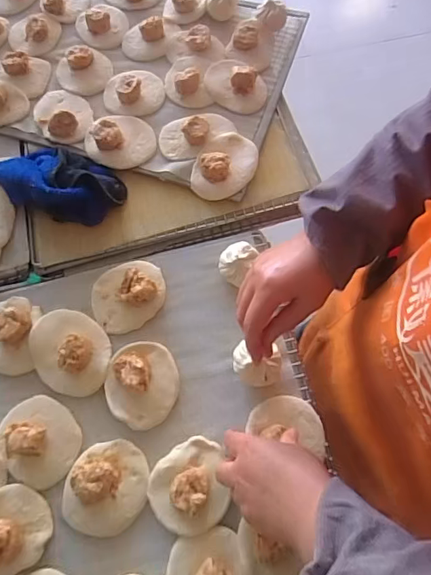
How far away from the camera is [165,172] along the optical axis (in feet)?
2.097

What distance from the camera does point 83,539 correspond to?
0.564 metres

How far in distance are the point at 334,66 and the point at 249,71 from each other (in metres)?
1.350

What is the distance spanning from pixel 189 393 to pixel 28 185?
0.331 m

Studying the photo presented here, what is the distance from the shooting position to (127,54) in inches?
28.12

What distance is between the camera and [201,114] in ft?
2.185

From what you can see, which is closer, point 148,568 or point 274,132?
point 148,568

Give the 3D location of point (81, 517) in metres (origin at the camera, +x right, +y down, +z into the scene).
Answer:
(-0.140, 0.224, 0.563)

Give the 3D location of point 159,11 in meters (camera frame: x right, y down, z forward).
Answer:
(-0.107, -0.511, 0.757)

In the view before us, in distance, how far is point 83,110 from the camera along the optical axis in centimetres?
67.3

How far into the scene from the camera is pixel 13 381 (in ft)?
2.008

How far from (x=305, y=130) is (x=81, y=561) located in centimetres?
174.8

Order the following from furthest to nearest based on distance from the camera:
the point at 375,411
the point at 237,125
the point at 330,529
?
the point at 237,125
the point at 375,411
the point at 330,529

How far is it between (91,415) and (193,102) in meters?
0.449

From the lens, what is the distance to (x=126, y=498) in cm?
56.6

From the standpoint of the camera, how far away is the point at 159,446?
1.923 ft

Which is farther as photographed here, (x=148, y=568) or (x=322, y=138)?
(x=322, y=138)

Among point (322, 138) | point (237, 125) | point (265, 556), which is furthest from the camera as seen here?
point (322, 138)

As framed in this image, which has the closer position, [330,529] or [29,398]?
[330,529]

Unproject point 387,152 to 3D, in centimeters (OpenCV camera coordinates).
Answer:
(16.2, -12.8, 41.1)

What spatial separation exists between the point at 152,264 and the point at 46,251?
14.7cm

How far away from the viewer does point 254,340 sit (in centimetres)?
45.9

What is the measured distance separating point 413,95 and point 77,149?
175.4 cm
